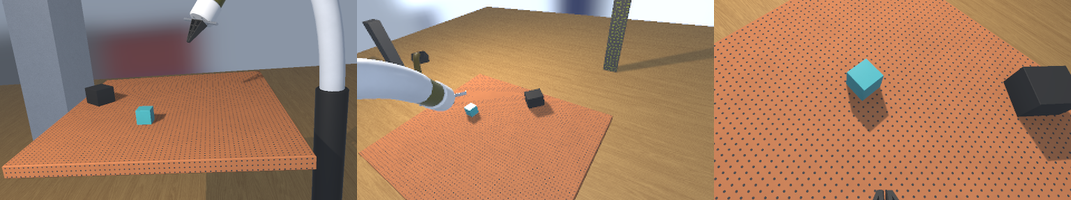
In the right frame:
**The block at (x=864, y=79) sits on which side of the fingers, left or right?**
Left.

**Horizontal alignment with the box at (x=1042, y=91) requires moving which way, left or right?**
I'm going with right.

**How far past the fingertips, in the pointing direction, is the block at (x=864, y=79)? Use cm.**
Approximately 21.3cm.

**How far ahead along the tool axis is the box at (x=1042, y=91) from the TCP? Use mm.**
About 215mm, forward only.

